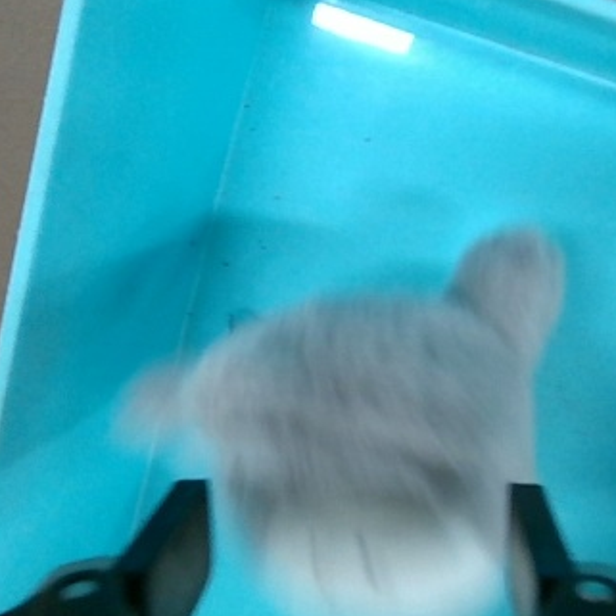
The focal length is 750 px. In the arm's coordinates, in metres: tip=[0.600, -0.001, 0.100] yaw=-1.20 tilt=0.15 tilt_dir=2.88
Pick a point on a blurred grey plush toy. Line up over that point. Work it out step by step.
Blurred grey plush toy: pixel (357, 465)
Spot straight below the gripper: (358, 536)
Offset right in the image ~ -0.001 m
Offset up in the image ~ 0.015 m
Image right, in the arm's axes = (cos(yaw), sin(yaw)) = (cos(-1.20), sin(-1.20)) = (0.362, -0.932)
Image up, in the arm's axes = (-sin(yaw), cos(yaw)) = (0.932, 0.362)
Move = offset right * image right + offset up * image up = -0.001 * (0.362, -0.932) + 0.015 * (0.932, 0.362) = (0.014, 0.006) m
New position = tip + move = (0.600, -0.001) + (0.014, 0.006) = (0.614, 0.005) m
Length of the move = sqrt(0.014**2 + 0.006**2) = 0.015 m
Lined up to begin with (within 0.02 m)? 0.015 < 0.02, so yes
